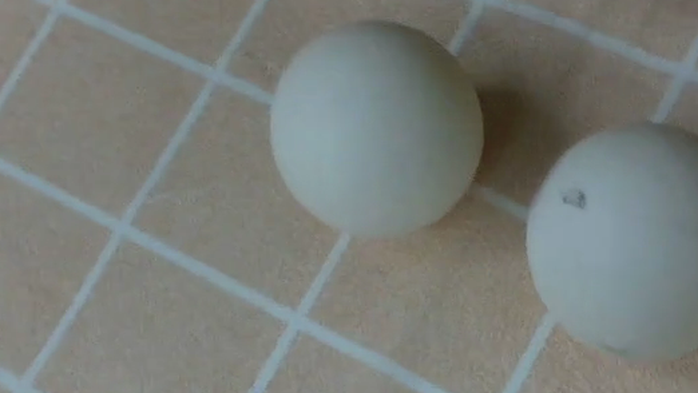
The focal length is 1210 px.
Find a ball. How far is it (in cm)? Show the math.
Location: (376, 107)
Endpoints: (376, 22), (376, 237)
Apparent size = 237 - 22 = 215 px
True size ~ 3.9 cm
Depth = focal length * true size / apparent size = 1210 * 3.9 / 215 = 21.9 cm
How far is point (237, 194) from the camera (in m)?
0.258
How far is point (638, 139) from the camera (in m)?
0.199
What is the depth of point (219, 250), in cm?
25.5
